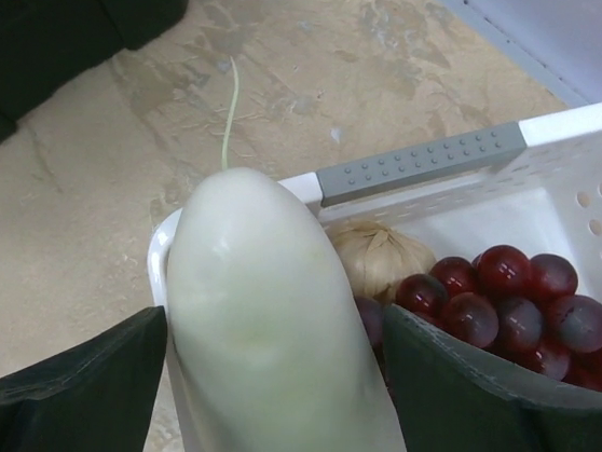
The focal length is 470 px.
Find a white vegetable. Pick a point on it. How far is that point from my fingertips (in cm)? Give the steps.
Where the fingertips would meet: at (272, 314), depth ~ 14.6 cm
White vegetable: at (286, 389), depth ~ 12.8 cm
Forward = object depth - fingertip depth = 12.8 - 14.6 = -1.8 cm
Right of the fingertips ~ 0.4 cm
Down from the fingertips ~ 1.6 cm
Total distance = sqrt(forward**2 + right**2 + down**2) = sqrt((-1.8)**2 + 0.4**2 + 1.6**2) = 2.4 cm
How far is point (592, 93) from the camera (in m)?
0.274
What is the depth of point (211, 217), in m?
0.132
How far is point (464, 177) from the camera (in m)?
0.203
